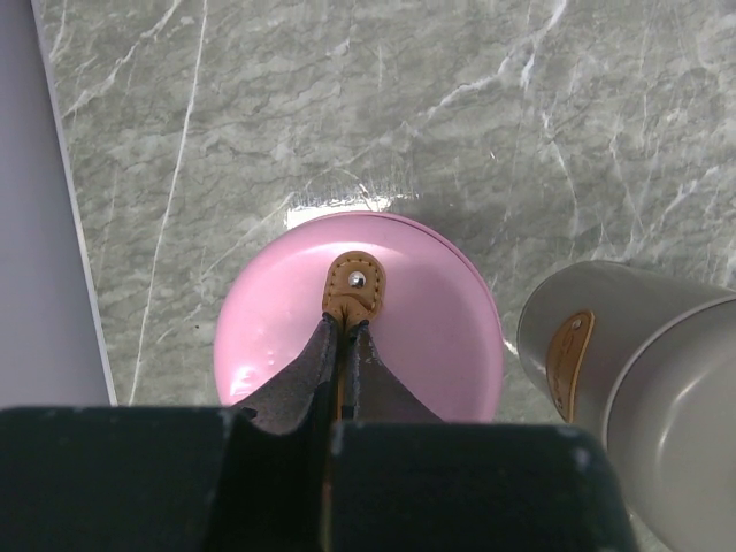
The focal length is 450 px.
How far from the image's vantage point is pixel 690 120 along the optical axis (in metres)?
0.29

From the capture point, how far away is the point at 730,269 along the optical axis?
29.9 centimetres

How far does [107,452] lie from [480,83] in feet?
1.02

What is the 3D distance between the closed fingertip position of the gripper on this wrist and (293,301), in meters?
0.02

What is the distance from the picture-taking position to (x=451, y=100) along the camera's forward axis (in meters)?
0.30

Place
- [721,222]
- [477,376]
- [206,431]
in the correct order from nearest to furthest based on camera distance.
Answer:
[206,431]
[477,376]
[721,222]

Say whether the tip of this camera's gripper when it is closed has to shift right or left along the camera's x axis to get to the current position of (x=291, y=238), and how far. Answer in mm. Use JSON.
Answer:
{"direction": "left", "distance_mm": 20}

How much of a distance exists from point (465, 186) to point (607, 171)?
0.09 m

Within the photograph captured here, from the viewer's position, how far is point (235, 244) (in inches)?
12.57

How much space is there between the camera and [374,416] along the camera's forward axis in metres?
0.07

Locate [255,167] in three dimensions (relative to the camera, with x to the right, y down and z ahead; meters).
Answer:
(-0.076, -0.077, 0.311)

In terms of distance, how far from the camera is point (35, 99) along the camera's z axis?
32.1 cm

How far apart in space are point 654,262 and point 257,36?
30.8 centimetres

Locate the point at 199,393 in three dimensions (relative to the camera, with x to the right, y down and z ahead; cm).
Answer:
(-12.5, 8.6, 33.7)

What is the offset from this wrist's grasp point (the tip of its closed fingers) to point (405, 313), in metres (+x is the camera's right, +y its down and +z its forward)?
(0.019, -0.006, 0.002)

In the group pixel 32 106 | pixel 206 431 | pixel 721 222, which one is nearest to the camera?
pixel 206 431

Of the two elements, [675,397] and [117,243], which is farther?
[117,243]

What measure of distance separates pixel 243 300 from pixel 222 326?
1.3cm

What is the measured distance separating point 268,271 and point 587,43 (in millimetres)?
265

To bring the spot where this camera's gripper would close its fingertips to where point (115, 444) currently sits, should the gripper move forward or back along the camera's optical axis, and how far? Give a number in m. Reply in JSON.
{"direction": "back", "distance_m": 0.117}

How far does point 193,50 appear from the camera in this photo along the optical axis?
30.3 centimetres

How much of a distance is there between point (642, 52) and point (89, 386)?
460 millimetres

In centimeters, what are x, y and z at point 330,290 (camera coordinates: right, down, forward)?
(-1.2, 0.4, 14.8)

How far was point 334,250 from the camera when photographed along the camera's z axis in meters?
0.15

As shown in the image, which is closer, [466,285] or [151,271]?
[466,285]

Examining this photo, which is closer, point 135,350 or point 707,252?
point 707,252

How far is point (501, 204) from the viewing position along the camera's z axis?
30.3cm
